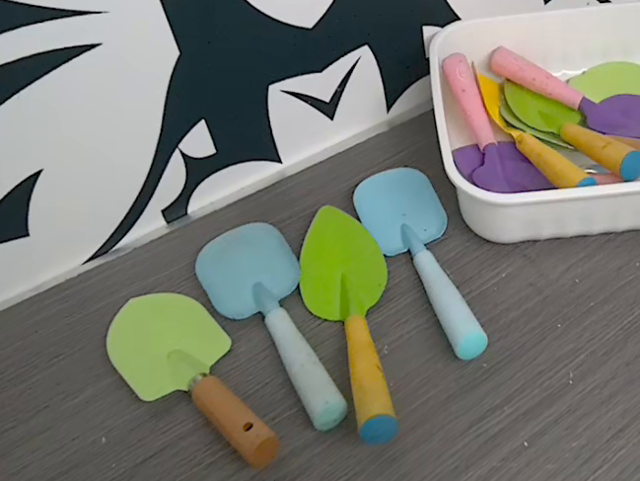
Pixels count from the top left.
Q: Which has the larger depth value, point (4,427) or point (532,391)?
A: Point (4,427).
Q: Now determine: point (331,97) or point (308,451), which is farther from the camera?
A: Point (331,97).
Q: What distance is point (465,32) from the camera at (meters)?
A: Around 0.639m.
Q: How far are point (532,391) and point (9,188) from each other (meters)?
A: Around 0.434m.
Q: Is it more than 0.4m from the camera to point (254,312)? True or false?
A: True.
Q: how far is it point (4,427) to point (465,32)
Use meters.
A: Around 0.495m.
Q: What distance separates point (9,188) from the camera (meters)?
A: Around 0.584m.
